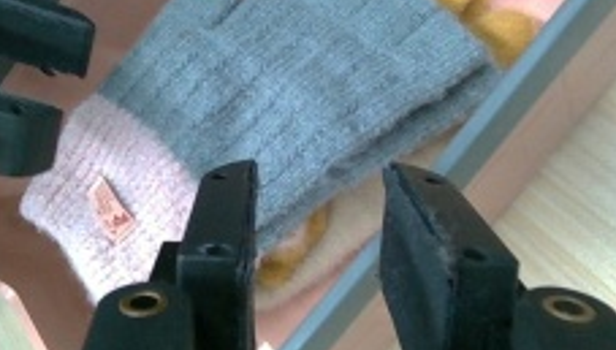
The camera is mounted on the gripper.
[request] camera distance: the spot at pixel (375, 199) less than the spot at pixel (245, 90)? (Y/N)
[reply] N
[request] What is the depth value of the spot at pixel (226, 82) (m)?
[reply] Relative to the camera, the spot at pixel (226, 82) sits at a depth of 0.200m.
[request] Is the spot at pixel (20, 28) at a shallower depth than the spot at pixel (476, 329)? (Y/N)
[reply] N
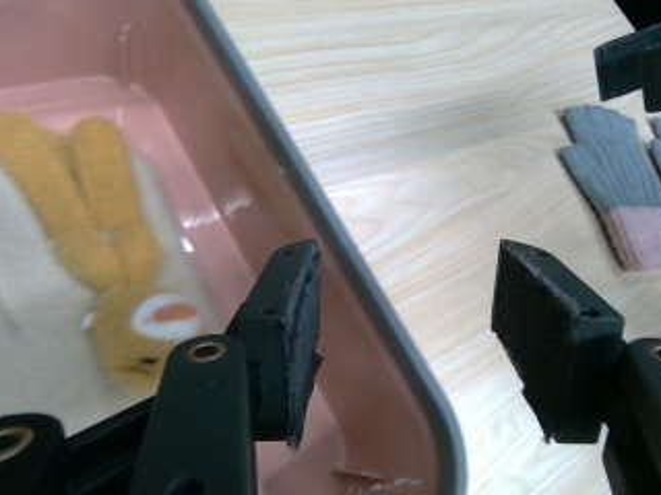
[request] camera distance: the spot at pixel (160, 372) less than the spot at pixel (110, 118)? (Y/N)
[reply] Y
[request] What is the depth value of the spot at pixel (536, 364) (m)?
[reply] Relative to the camera, the spot at pixel (536, 364) sits at a depth of 0.080m.
[request] Is the spot at pixel (242, 390) at a shallower depth than the spot at pixel (434, 366)? (Y/N)
[reply] Y
